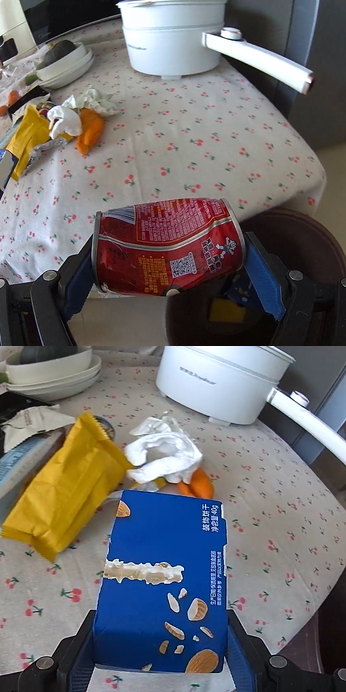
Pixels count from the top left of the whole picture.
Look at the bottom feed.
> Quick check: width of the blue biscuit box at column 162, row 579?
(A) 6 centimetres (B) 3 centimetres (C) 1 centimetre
(A) 6 centimetres
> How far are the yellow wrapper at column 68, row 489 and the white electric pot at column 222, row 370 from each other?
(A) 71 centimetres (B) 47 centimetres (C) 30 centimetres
(C) 30 centimetres
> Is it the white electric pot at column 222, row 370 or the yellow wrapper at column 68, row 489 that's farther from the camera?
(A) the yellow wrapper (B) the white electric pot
(B) the white electric pot
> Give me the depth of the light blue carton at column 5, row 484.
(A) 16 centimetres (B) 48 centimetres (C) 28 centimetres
(A) 16 centimetres
